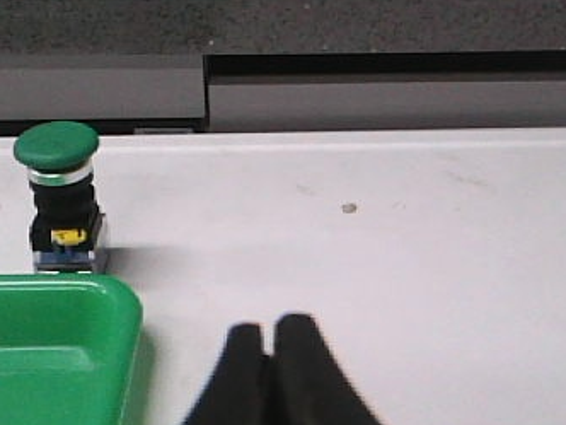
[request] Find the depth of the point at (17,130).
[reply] 55.7 cm.
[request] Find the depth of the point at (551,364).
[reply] 37.5 cm.
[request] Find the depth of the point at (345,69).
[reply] 55.0 cm.
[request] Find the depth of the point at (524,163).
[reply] 52.2 cm.
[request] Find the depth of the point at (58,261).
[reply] 39.9 cm.
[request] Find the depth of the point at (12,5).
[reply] 49.5 cm.
